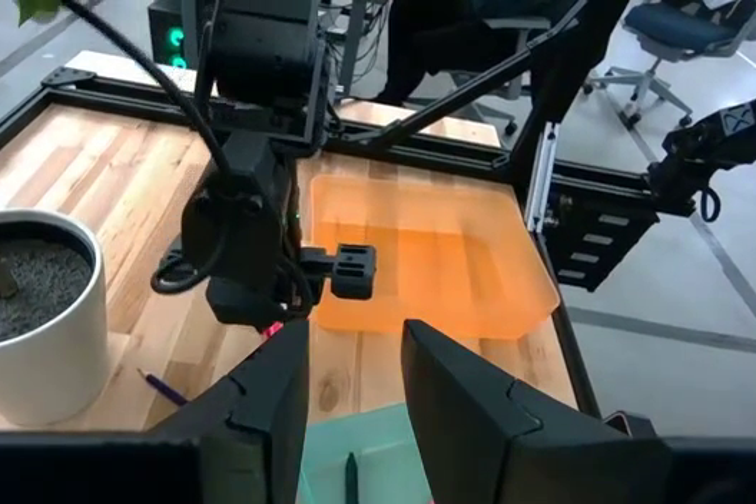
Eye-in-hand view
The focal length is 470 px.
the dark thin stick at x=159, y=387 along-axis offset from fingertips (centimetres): 26
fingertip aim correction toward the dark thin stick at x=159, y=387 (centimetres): left by 16; down by 19
